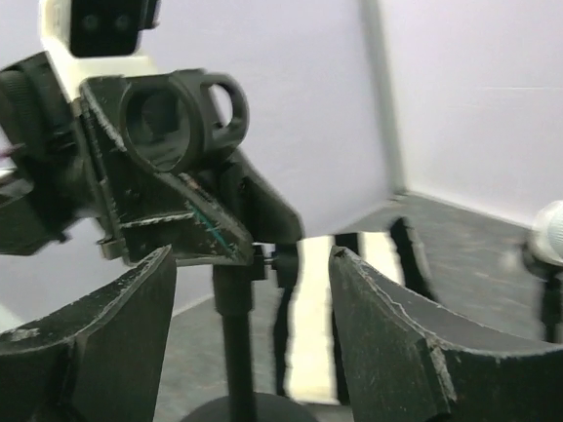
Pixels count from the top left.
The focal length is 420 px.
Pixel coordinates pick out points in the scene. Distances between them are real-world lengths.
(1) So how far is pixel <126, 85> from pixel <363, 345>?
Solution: about 17.2 centimeters
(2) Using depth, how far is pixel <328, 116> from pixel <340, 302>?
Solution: about 81.6 centimeters
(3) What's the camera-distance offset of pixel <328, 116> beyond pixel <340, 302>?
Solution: about 77.8 centimeters
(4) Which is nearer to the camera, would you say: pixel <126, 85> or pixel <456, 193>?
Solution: pixel <126, 85>
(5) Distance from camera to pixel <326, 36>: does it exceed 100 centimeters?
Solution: no
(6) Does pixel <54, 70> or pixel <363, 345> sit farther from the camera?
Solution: pixel <54, 70>
